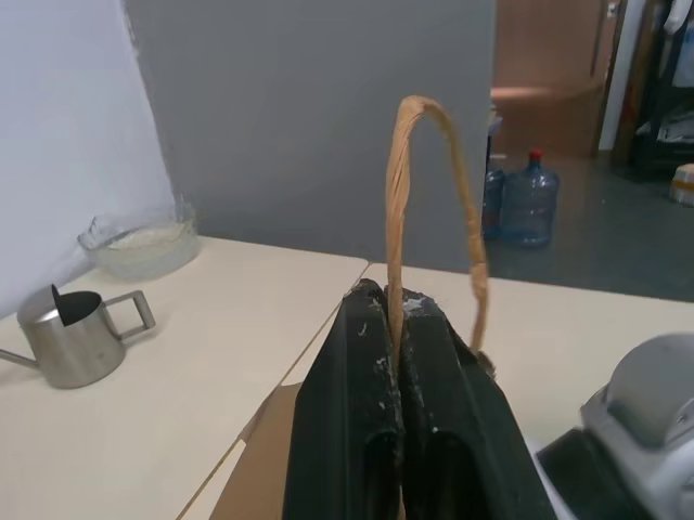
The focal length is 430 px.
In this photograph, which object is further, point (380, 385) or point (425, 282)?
point (425, 282)

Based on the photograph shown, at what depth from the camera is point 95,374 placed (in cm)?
41.5

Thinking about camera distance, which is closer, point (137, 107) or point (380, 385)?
point (380, 385)

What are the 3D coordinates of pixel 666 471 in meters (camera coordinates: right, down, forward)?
(0.120, 0.079, 0.158)

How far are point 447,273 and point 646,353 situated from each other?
0.364 m

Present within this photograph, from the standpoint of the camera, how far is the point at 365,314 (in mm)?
75

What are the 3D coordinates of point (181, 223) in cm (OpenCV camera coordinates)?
(-26.8, -6.4, 69.1)

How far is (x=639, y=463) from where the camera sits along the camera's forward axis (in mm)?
164

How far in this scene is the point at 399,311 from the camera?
7.5cm

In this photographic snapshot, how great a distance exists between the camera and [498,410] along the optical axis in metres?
0.062

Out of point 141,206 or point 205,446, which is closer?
point 205,446

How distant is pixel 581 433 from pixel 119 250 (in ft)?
1.847

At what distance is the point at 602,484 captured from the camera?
0.169 m

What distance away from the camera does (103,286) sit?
585mm

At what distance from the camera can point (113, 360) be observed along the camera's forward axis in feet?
1.405

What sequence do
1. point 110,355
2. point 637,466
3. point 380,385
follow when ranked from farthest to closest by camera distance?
point 110,355
point 637,466
point 380,385

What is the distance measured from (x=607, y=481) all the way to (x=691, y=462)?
0.030m

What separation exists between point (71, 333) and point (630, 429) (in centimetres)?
43.1

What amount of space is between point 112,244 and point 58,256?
72 millimetres

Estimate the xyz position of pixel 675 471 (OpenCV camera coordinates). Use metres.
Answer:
(0.122, 0.078, 0.157)

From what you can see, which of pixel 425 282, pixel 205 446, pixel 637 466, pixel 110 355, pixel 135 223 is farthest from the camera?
pixel 135 223

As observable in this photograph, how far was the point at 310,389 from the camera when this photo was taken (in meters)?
0.065

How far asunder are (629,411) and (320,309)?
35.7cm
